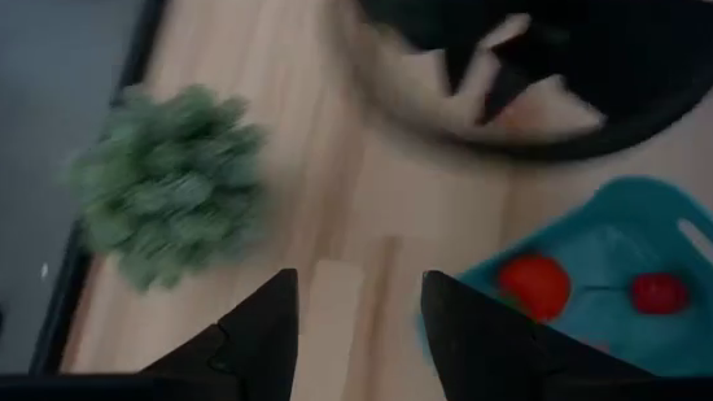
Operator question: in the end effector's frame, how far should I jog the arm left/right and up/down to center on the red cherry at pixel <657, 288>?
18.1 cm to the right / 6.2 cm down
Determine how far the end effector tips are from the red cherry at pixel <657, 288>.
around 22.3 cm
